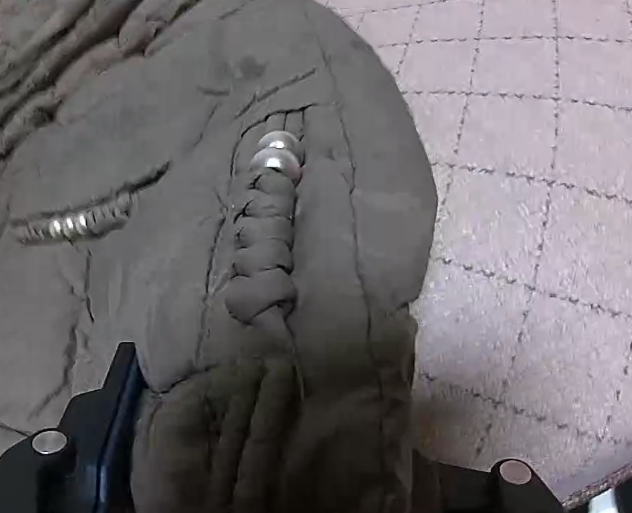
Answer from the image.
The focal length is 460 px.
Q: Depth to point (555, 281), please. (Unit: centimetres)
A: 11.9
Q: Next: point (108, 31) or point (392, 324), which is closer to the camera?
A: point (392, 324)
Q: How far is point (185, 482) from point (108, 31)? (Unit: centimetres)
A: 32.7
Q: Depth order question: does point (73, 66) come after point (239, 340) going away from the camera? (Y/N)
A: Y
Q: Let me know the depth of point (281, 408). (Unit: centimetres)
A: 8.4
Q: Quick sanity check: point (185, 482) more than 3 centimeters out from the camera? (Y/N)
A: Y
Q: what's the real distance point (281, 408) to point (392, 324)
(Unit: centimetres)
A: 3.2
